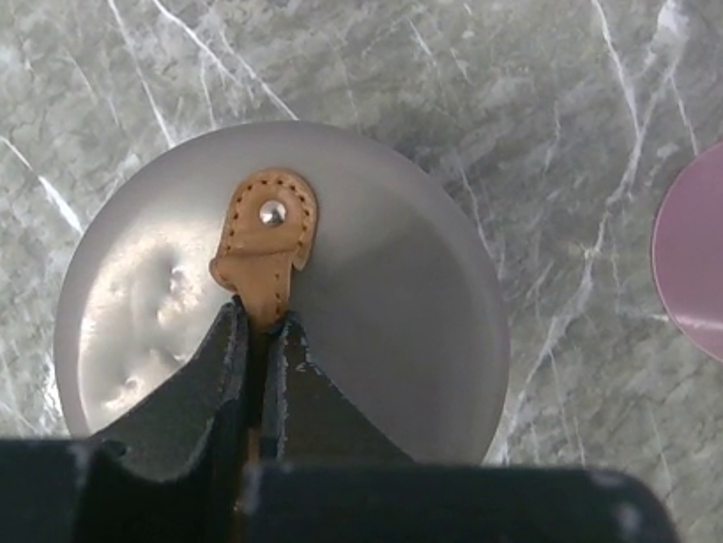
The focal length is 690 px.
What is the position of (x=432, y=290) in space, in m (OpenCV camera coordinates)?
(0.015, 0.004, 0.156)

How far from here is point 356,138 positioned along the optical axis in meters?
0.158

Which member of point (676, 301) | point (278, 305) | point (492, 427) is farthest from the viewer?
point (676, 301)

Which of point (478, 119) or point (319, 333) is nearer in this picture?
point (319, 333)

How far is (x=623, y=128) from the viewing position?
0.310m

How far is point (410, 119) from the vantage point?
1.017 feet

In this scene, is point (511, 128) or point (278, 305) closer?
point (278, 305)

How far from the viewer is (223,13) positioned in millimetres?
307

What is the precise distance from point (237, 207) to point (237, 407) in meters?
0.066

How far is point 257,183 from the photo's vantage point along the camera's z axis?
0.149m

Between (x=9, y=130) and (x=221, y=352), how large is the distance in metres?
0.257

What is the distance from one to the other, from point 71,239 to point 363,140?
0.207 metres

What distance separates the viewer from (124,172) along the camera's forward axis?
0.312 meters

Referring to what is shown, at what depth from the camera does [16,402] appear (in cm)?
31.9

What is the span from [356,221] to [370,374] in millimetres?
34

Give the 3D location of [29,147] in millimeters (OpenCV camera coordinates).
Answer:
(-157, -58, 311)

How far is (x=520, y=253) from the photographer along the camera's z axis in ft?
1.030

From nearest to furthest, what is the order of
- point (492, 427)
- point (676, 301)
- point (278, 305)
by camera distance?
point (278, 305)
point (492, 427)
point (676, 301)

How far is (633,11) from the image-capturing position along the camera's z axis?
30.7 centimetres

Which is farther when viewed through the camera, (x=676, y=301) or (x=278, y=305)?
(x=676, y=301)

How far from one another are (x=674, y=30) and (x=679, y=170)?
2.39 inches

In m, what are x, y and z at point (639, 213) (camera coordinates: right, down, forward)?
(0.120, -0.026, 0.313)

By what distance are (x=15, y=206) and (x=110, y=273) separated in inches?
7.69
